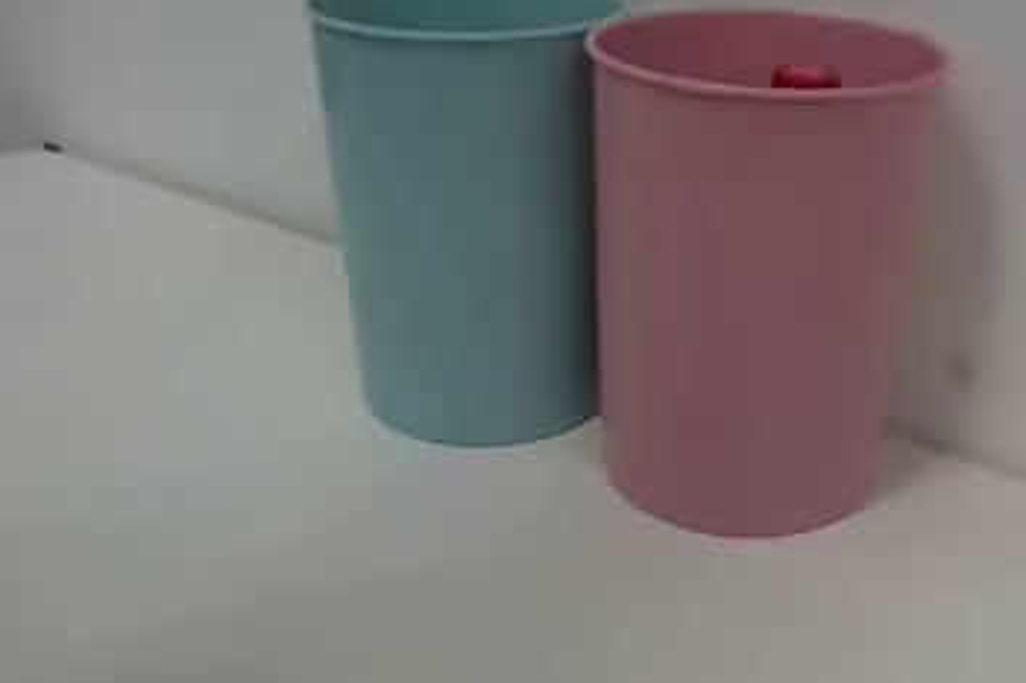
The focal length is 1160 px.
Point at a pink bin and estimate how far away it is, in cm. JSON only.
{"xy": [751, 218], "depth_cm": 48.2}
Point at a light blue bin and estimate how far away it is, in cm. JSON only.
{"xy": [458, 148], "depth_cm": 54.3}
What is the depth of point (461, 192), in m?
0.556
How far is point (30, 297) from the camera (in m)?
0.779
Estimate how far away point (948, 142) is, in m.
0.572
